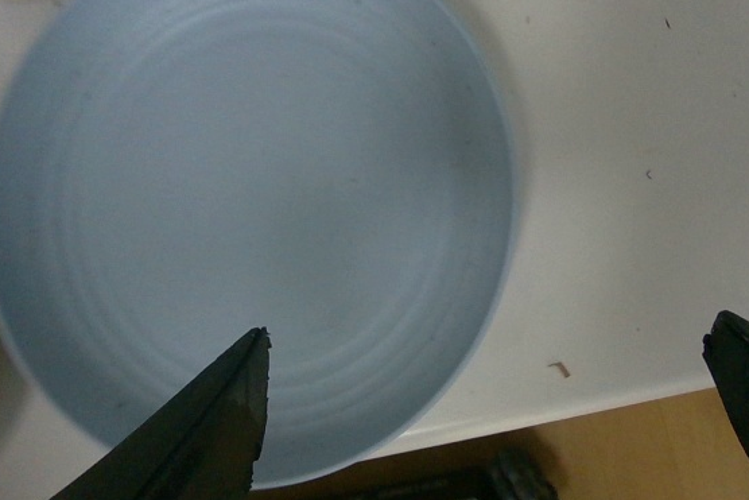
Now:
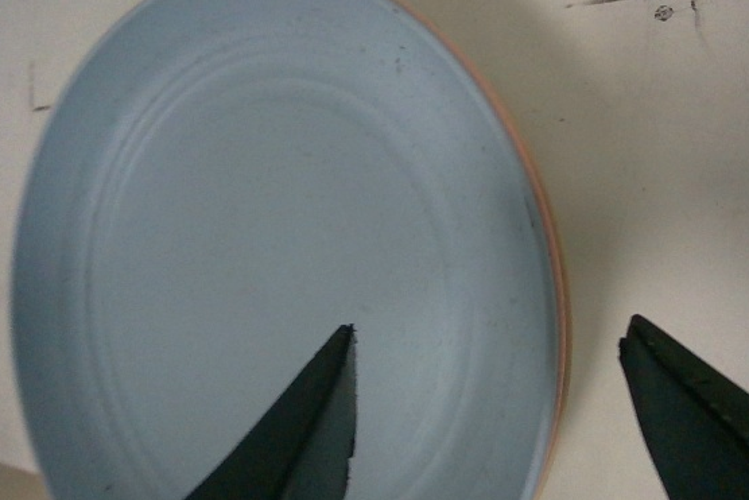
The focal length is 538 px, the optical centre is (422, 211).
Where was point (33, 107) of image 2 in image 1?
out of view
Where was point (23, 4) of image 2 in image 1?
out of view
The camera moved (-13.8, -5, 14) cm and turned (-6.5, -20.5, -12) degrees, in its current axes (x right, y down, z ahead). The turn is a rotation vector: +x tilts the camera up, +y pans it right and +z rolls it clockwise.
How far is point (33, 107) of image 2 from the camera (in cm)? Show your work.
In image 1: out of view, so can't triangulate
Depth ≈ 30.2 cm
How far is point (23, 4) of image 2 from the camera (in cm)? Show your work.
In image 1: out of view, so can't triangulate
Depth ≈ 31.2 cm
